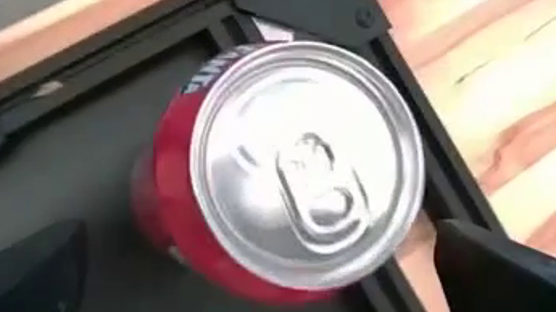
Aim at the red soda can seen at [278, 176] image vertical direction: up
